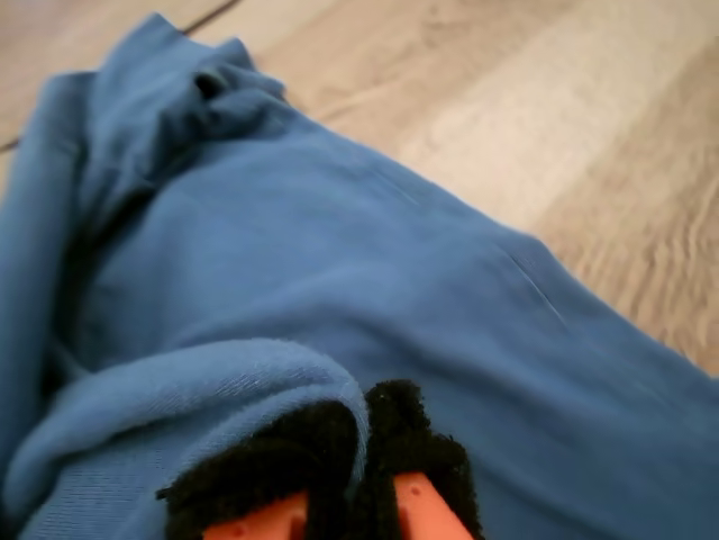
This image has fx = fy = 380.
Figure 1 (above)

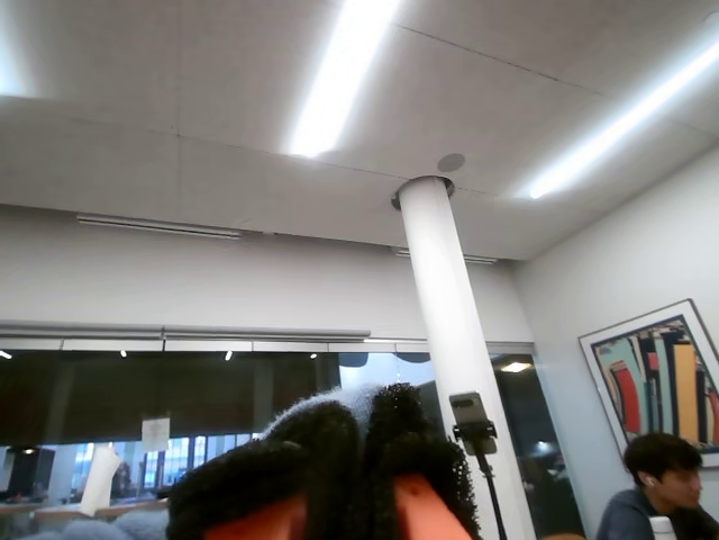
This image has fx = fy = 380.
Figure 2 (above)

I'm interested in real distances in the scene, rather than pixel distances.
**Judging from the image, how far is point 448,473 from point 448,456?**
0.4 centimeters

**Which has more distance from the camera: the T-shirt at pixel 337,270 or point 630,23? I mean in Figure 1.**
Point 630,23 is the more distant one.

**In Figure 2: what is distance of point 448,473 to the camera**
Approximately 9.3 centimeters.

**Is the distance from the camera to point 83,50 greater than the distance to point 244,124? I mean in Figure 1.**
yes

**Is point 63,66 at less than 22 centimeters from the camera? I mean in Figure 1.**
no

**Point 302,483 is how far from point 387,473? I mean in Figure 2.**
Roughly 1.9 centimeters.

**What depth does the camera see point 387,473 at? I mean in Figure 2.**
I'd say 8.8 centimeters.

